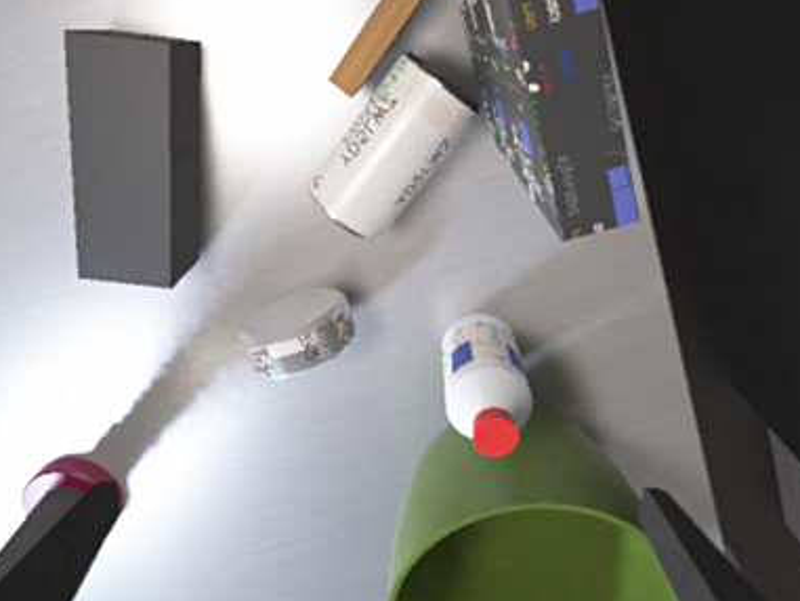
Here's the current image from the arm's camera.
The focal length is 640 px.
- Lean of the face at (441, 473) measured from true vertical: 6°
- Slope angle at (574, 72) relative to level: 0°
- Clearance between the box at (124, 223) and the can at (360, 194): 9 cm
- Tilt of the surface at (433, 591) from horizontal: 81°
